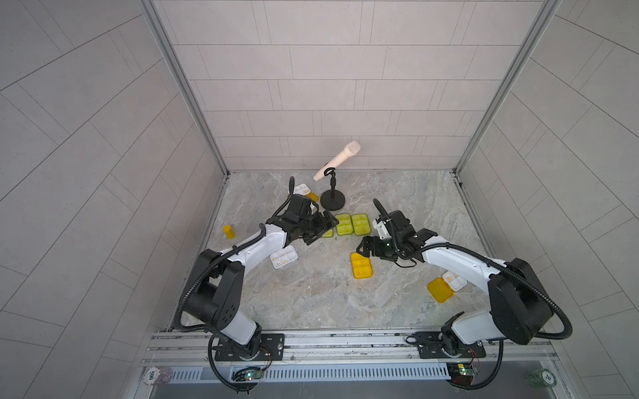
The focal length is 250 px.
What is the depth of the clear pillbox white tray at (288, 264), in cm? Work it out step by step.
Physical size: about 8.7 cm
Opposite edges: (277, 270), (299, 259)
Size in the image = sqrt((299 - 277)^2 + (270 - 259)^2) = 25 px
Distance = focal length * physical size / size in the image = 250 * 8.7 / 25 = 87.0 cm
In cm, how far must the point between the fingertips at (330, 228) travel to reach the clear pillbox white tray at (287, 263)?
20.6
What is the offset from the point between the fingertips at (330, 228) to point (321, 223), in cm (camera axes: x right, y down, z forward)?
-2.8, -3.1, -9.8
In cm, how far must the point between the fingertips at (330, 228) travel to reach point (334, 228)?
12.4
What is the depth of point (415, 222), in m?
1.038
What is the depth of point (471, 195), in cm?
117.2
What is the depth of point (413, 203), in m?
1.105
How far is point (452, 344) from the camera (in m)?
0.646
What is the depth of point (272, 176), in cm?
121.1
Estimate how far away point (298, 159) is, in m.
1.217
